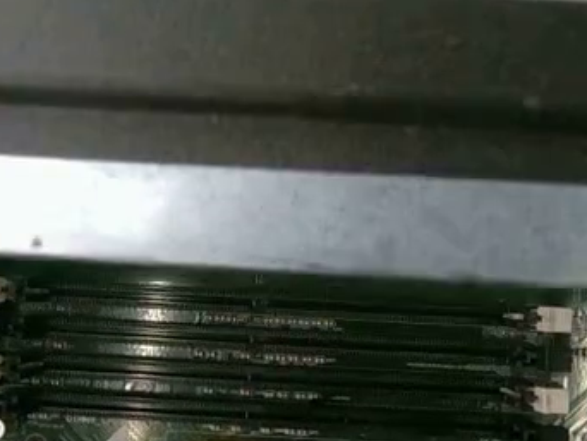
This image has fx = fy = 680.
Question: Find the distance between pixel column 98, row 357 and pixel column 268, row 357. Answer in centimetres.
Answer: 4.7 centimetres.

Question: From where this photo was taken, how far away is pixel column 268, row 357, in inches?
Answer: 7.4 inches.

